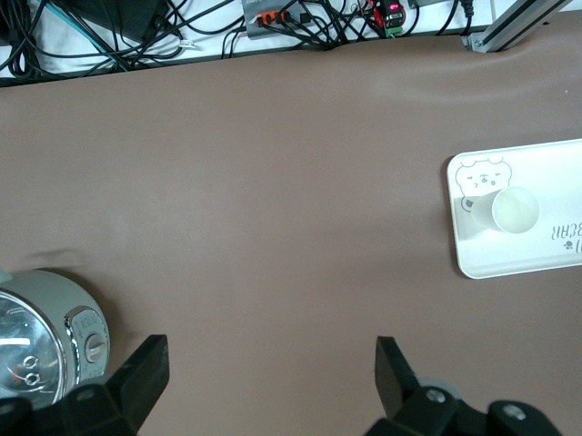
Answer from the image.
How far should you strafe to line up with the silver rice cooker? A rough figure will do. Just about 31 cm left.
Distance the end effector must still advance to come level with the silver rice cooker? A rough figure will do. 29 cm forward.
